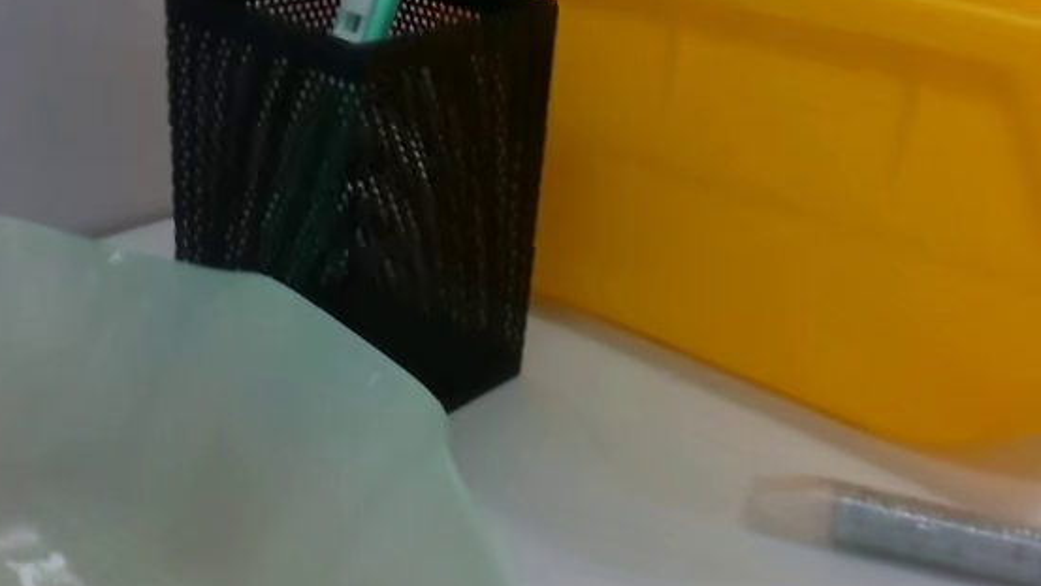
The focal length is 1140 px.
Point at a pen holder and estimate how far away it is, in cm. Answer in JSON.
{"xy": [383, 179], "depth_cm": 26.4}
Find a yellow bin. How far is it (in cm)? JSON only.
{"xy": [778, 104], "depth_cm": 29.6}
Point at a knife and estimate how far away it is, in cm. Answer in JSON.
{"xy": [910, 528], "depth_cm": 26.6}
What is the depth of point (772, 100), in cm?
29.7
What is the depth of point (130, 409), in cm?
25.7
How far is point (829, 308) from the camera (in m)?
0.309
